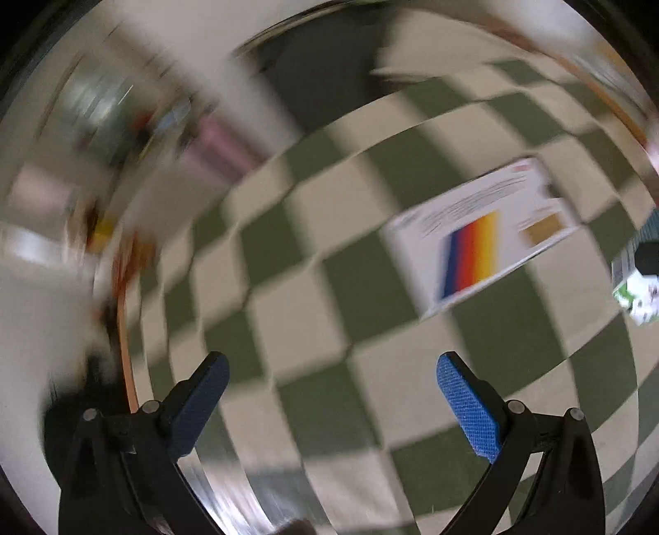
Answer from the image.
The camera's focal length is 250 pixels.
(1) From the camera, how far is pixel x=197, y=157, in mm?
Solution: It's roughly 1031 mm from the lens.
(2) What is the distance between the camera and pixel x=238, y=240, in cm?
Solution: Close to 37.5 cm.
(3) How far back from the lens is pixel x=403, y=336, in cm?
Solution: The depth is 25.4 cm.
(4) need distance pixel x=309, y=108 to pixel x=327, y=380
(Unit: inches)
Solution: 40.8 in or so.
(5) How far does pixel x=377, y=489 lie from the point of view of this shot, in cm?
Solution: I'd estimate 22.0 cm.
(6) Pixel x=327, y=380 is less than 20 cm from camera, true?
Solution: no
